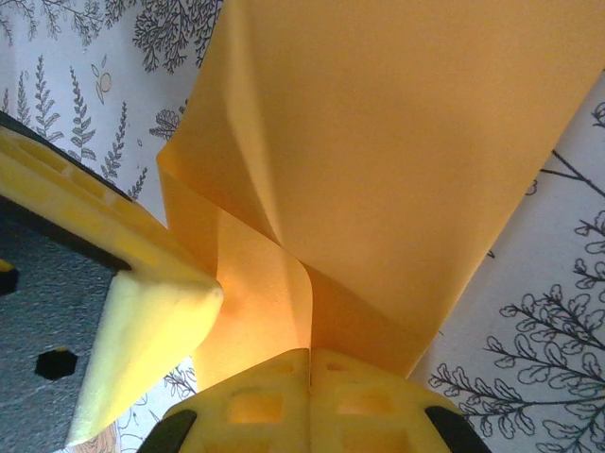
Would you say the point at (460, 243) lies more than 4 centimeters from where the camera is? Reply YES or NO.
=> YES.
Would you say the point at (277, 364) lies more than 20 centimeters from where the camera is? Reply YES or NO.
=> NO.
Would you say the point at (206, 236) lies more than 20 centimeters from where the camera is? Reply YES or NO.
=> NO.
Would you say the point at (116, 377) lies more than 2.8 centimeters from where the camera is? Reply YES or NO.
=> YES.
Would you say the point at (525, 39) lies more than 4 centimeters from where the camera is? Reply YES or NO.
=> YES.
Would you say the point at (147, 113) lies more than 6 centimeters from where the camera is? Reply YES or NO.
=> YES.
